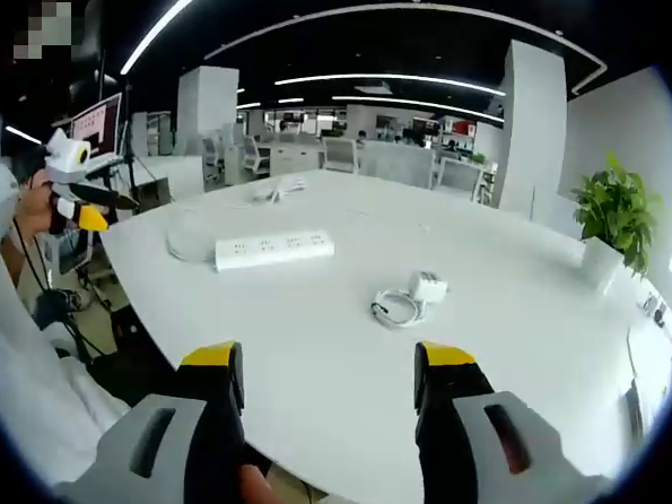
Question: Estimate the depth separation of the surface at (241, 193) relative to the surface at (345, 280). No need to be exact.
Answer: 16 inches

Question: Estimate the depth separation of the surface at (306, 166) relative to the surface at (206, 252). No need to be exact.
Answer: 101 inches

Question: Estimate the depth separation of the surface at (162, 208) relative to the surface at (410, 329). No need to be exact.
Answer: 13 inches

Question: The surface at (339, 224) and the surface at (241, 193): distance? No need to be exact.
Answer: 16 inches

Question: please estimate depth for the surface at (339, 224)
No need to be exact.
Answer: 22 inches

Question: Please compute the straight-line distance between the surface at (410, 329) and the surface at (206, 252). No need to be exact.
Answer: 14 inches

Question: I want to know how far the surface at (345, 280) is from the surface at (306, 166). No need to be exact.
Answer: 113 inches

